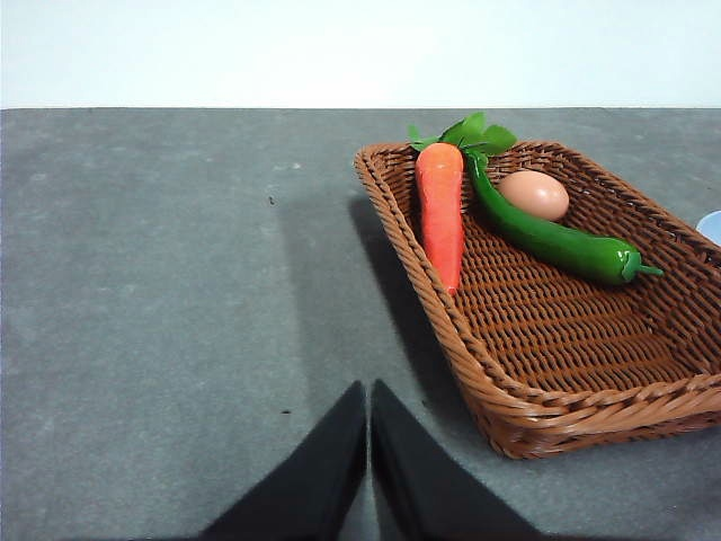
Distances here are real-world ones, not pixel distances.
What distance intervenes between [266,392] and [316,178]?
0.955 feet

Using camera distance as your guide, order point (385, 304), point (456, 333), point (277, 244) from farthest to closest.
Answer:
1. point (277, 244)
2. point (385, 304)
3. point (456, 333)

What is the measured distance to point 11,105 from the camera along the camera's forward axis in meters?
0.647

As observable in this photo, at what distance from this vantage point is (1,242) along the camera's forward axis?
0.389 meters

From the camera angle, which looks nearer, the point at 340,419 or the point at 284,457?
the point at 340,419

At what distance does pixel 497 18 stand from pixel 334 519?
30.13 inches

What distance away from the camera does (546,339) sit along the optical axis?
0.313 metres

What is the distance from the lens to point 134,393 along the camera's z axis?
0.899 ft

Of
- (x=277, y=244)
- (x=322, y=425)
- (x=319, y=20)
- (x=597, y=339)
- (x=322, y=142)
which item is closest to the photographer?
(x=322, y=425)

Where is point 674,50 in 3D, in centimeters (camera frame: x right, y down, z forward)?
(47.3, -34.3, 79.5)

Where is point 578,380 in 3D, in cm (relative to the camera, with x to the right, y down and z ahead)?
(11.7, 6.1, 28.6)

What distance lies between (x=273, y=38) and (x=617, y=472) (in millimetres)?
626

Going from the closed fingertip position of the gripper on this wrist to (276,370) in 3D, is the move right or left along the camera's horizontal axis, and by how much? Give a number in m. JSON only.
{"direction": "left", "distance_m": 0.054}

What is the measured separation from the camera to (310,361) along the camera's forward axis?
30.2 centimetres

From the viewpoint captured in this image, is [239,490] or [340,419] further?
[239,490]

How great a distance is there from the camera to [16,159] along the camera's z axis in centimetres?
51.7

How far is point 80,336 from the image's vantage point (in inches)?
12.15

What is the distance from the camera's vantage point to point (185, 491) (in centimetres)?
22.9

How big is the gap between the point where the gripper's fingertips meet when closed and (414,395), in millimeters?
168

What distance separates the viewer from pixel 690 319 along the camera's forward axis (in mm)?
310

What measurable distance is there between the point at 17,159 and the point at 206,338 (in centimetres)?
36.1

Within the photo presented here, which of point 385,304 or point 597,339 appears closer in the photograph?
point 597,339

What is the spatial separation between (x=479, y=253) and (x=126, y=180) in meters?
0.339

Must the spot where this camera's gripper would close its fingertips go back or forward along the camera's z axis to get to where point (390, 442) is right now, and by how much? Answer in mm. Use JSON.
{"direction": "back", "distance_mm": 33}

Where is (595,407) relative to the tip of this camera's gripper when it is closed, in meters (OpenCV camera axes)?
(0.086, 0.023, 0.076)

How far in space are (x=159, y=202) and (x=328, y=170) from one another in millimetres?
172

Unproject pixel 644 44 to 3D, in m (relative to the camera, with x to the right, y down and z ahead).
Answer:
(0.419, -0.344, 0.780)
